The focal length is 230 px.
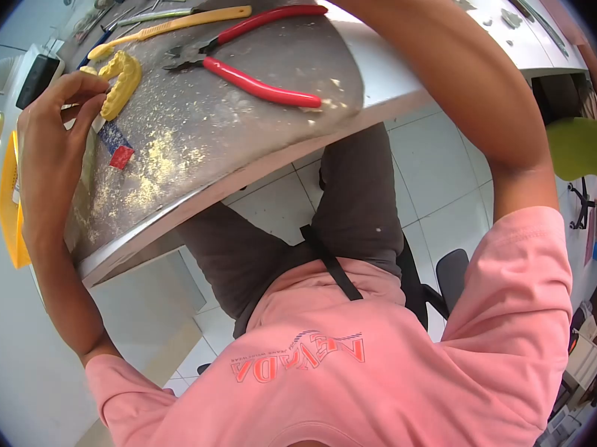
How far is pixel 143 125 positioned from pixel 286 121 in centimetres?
11.2

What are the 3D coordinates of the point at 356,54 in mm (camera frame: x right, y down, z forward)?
(42, -119, 125)

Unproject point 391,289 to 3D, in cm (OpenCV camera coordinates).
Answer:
(17.5, 12.3, 39.5)

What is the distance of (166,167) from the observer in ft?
0.458

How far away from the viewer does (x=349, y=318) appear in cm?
28.7

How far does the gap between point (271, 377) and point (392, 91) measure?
0.311 metres

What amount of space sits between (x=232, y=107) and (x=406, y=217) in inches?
37.21

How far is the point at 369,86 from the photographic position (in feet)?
0.425

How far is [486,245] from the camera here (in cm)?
14.4

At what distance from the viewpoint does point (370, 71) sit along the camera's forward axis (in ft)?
0.416

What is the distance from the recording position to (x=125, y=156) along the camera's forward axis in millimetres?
135

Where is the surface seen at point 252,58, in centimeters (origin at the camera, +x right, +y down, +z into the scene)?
(-3.1, -11.5, 12.8)

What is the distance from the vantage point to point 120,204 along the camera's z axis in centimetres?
14.6

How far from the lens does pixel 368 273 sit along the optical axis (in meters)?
0.400

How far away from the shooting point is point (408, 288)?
1.761 feet

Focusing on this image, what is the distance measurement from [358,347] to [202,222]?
37.7 cm
